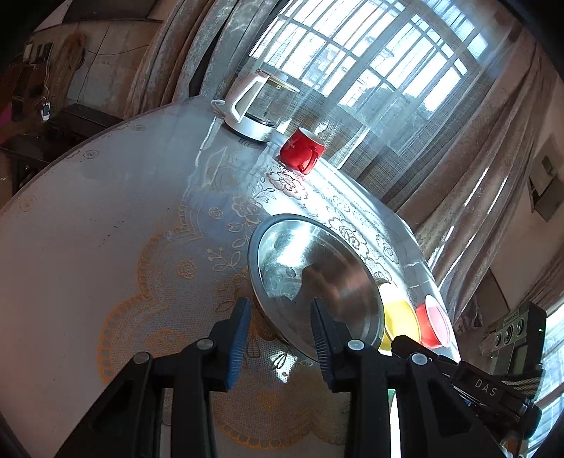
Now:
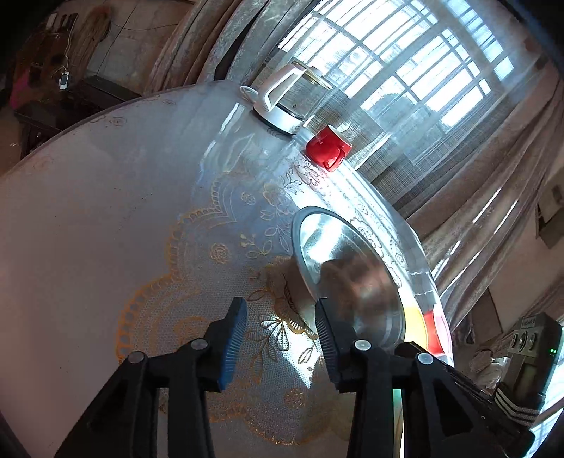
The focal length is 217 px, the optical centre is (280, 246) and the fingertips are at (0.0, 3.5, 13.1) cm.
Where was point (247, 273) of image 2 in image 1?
[214, 286]
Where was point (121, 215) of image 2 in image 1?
[96, 243]
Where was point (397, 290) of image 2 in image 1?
[377, 289]
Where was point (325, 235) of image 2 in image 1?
[294, 240]
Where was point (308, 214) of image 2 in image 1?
[274, 222]
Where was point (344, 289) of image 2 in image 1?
[323, 292]
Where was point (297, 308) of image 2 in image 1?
[267, 316]
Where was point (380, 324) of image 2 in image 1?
[358, 326]
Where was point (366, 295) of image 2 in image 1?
[344, 297]
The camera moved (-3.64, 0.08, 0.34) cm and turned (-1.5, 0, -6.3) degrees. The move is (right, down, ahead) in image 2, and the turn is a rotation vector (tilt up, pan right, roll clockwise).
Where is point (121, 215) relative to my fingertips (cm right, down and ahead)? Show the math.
In image 1: (96, 243)
Lens distortion: too large to triangulate
Depth by eye ~ 14.6 cm
Right of the camera ~ -13.4 cm
Down from the camera ~ -2.6 cm
Offset = (right, down, depth) - fingertips = (-13.4, -2.6, 14.6) - (0.0, 3.5, 13.1) = (-13.4, -6.1, 1.5) cm
If I closed now, would that point be between the fingertips? no
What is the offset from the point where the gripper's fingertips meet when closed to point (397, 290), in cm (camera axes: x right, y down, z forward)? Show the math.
In image 1: (377, 289)
Lens distortion: too large to triangulate
Depth by eye ~ 24.6 cm
Right of the camera ~ 15.0 cm
Down from the camera ~ 5.7 cm
Offset = (right, down, depth) - fingertips = (15.0, 5.7, 24.6) - (0.0, 3.5, 13.1) = (15.0, 2.2, 11.5) cm
If I closed now, would that point be between the fingertips? no
